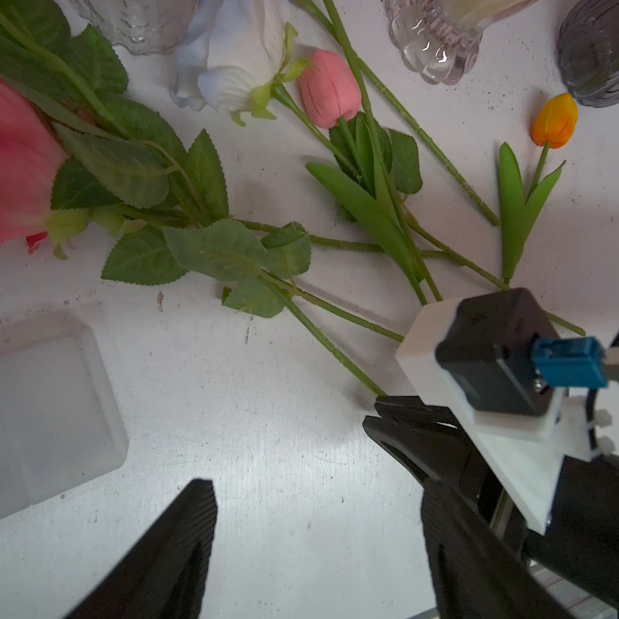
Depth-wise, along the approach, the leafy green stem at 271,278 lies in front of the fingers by 5.1 inches.
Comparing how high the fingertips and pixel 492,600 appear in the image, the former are higher.
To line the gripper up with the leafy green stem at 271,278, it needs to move 1.0 inches left.
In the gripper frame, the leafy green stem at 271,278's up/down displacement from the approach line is 0.3 inches up.
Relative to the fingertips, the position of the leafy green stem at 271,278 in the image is higher.
